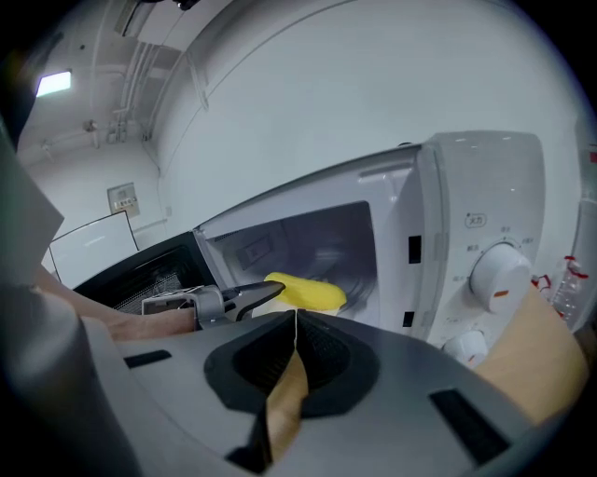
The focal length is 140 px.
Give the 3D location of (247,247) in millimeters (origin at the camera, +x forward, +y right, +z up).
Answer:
(340, -127, -21)

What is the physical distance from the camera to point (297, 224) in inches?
16.27

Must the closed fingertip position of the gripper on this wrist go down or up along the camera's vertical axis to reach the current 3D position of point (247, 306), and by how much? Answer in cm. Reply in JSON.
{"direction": "down", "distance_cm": 3.0}

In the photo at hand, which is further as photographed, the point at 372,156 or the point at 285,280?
the point at 285,280

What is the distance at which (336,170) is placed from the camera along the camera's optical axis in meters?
0.095

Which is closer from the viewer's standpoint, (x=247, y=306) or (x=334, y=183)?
(x=334, y=183)

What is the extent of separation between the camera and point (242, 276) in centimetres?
31.5

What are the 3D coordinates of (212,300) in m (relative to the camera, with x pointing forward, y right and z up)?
(0.124, -0.088, -0.063)

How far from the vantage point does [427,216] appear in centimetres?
7.3

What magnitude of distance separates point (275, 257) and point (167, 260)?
0.901 feet

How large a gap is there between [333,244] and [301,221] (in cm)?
11.2

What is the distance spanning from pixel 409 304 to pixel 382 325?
0.132 ft

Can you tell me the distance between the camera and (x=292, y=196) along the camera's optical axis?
0.119 meters

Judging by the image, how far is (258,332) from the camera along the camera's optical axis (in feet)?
0.230

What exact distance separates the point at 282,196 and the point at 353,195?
0.061 metres

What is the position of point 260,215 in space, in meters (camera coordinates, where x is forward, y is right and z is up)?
(0.145, -0.040, 0.025)

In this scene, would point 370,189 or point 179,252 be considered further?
point 179,252

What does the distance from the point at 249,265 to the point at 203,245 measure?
13.4 cm

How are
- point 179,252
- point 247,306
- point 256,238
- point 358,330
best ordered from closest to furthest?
1. point 358,330
2. point 247,306
3. point 179,252
4. point 256,238

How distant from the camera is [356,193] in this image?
9.5 centimetres

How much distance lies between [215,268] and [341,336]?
9.92 inches

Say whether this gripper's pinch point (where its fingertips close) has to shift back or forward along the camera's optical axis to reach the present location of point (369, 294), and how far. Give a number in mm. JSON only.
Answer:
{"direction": "forward", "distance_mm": 110}

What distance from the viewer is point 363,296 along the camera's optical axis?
0.718ft

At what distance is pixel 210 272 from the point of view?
9.25 inches

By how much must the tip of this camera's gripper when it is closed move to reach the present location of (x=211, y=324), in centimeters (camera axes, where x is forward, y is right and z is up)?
(0.0, -7.4, -2.7)

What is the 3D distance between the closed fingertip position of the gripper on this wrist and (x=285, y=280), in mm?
116

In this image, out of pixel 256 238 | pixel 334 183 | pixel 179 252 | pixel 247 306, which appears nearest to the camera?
pixel 334 183
